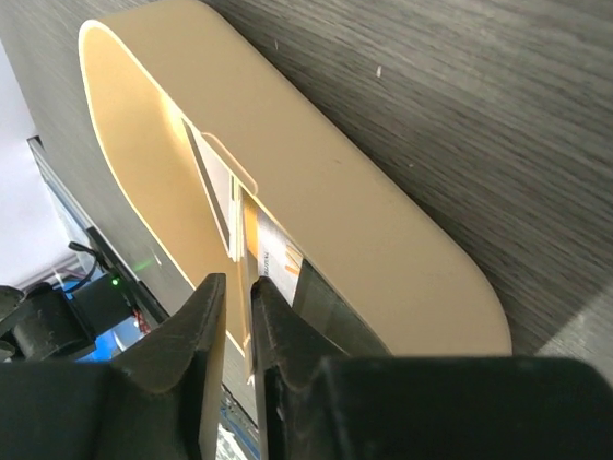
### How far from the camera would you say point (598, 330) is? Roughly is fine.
12 cm or so.

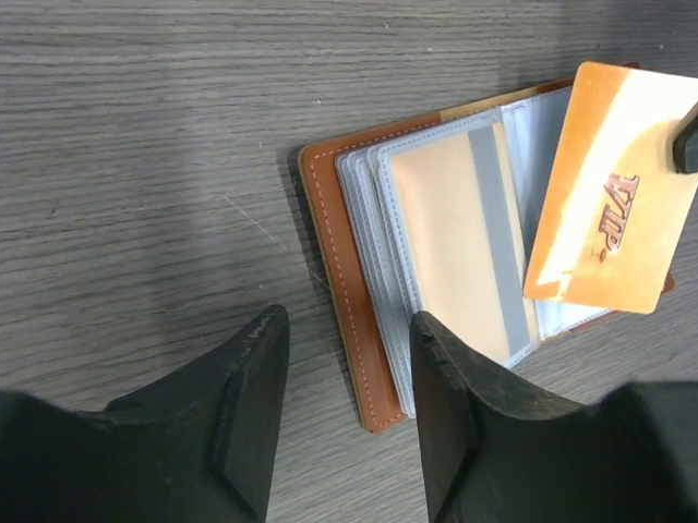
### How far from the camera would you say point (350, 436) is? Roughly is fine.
17 cm or so.

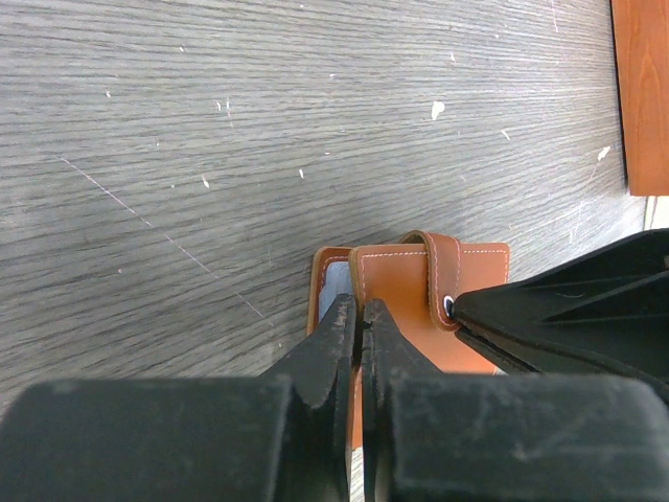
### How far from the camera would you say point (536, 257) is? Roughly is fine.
28 cm or so.

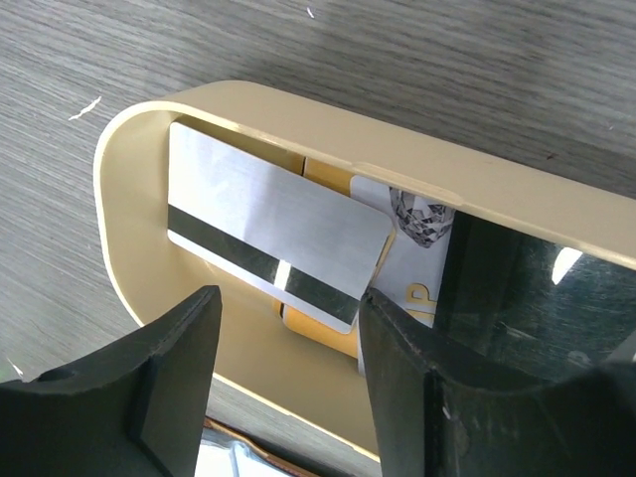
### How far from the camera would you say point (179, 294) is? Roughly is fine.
18 cm or so.

